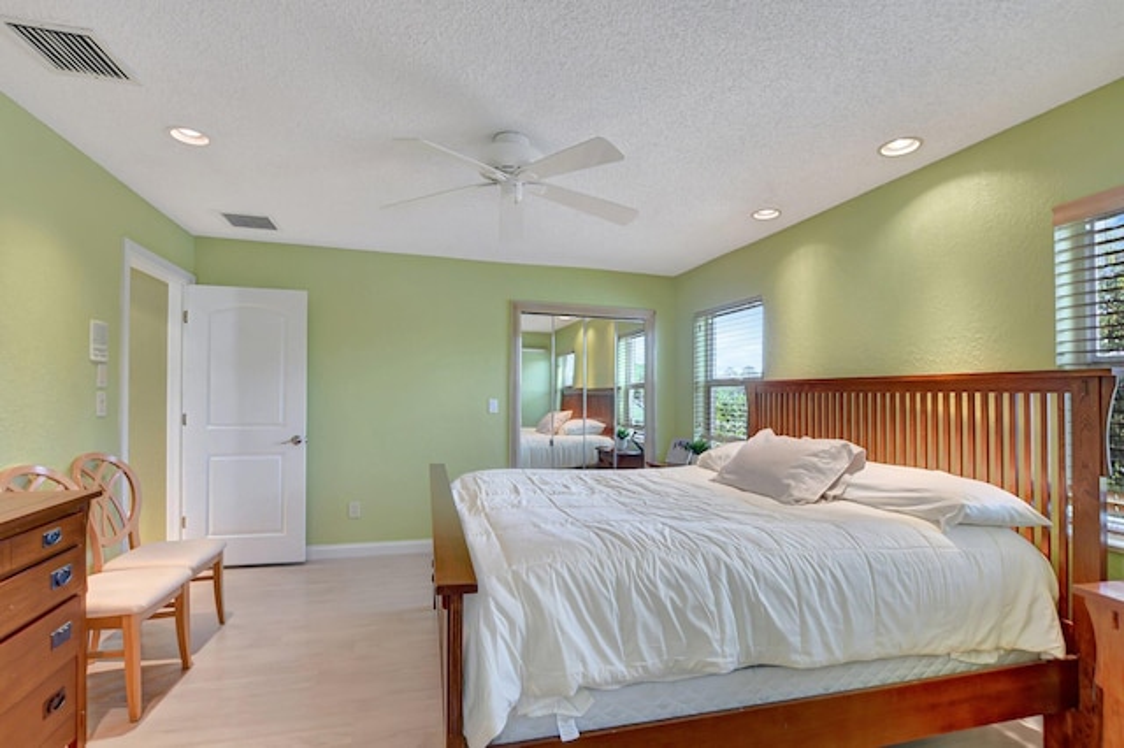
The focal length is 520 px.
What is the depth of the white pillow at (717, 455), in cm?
325.6
